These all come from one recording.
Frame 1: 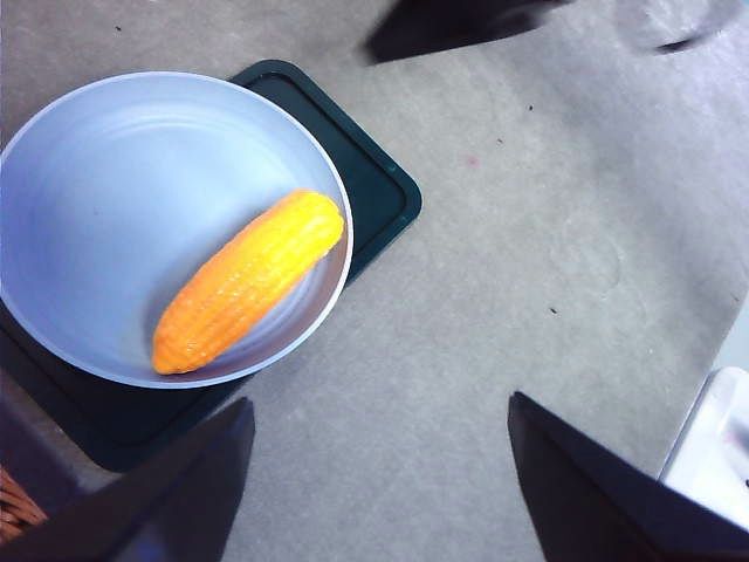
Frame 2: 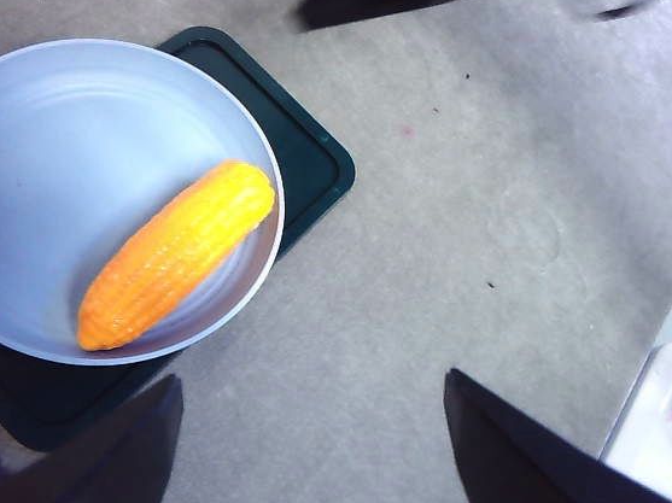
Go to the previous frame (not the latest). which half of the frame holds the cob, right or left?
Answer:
left
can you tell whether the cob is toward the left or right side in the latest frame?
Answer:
left
